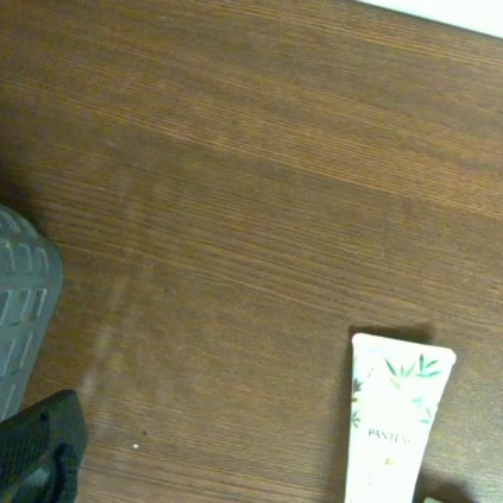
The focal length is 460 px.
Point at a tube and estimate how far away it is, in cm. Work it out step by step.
Pixel: (401, 369)
Edge pixels: (351, 418), (432, 422)
Apparent size = √((432 − 351)² + (422 − 418)²) = 81 px
Physical size ≈ 5.8 cm
Distance = focal length × physical size / apparent size = 460 × 5.8 / 81 = 32.9 cm
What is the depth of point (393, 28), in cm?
37.4
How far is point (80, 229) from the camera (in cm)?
35.8
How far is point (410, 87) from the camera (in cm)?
37.1
